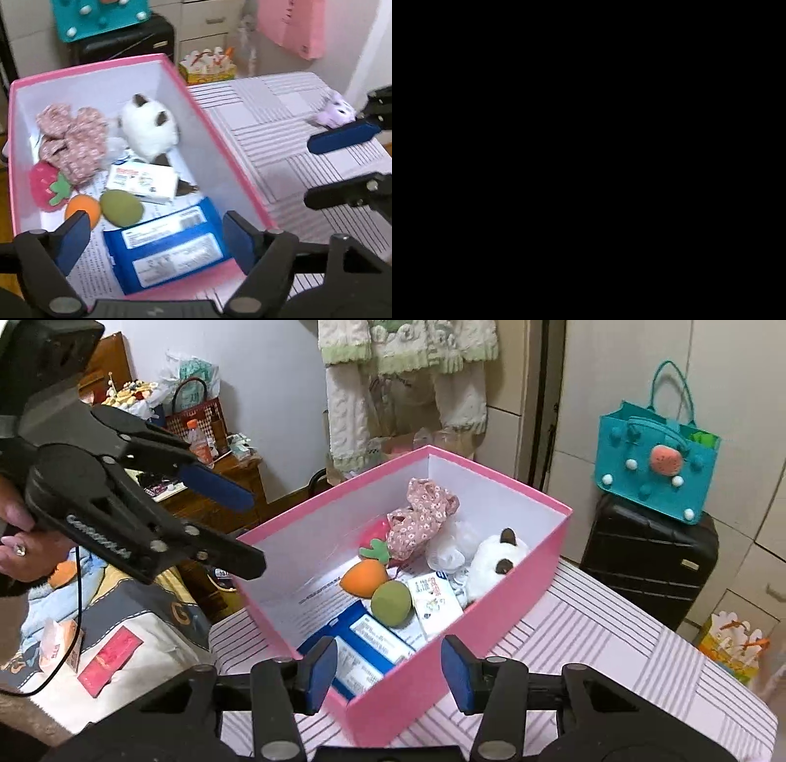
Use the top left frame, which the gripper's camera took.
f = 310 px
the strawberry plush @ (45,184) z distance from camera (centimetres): 30.9
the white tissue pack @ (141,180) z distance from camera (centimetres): 34.7
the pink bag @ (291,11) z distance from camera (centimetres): 96.7
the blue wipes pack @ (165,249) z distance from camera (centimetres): 30.3
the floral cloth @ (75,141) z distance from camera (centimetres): 30.8
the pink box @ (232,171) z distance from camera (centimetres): 28.3
